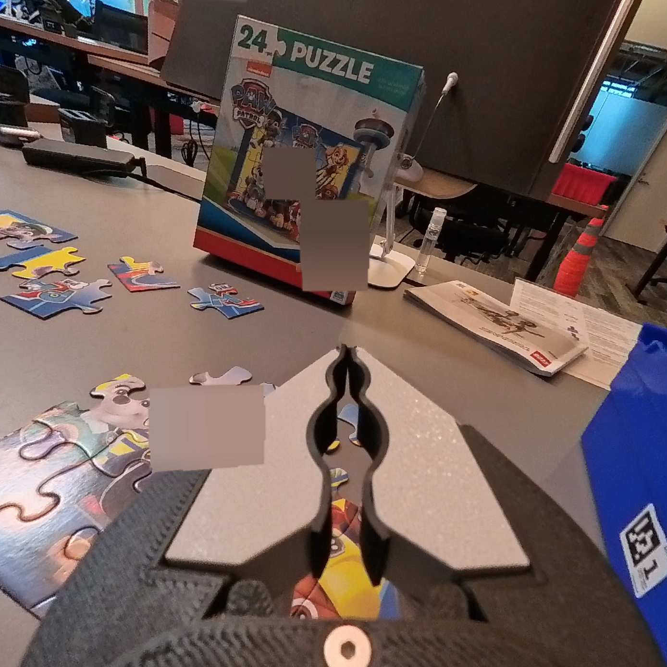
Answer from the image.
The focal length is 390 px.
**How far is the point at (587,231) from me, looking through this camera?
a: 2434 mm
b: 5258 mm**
a

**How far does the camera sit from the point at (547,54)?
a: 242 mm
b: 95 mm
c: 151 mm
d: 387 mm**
d

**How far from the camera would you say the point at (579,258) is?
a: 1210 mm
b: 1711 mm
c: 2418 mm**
c

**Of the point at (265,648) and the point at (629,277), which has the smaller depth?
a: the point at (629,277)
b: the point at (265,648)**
b

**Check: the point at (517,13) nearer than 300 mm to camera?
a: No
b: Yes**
a

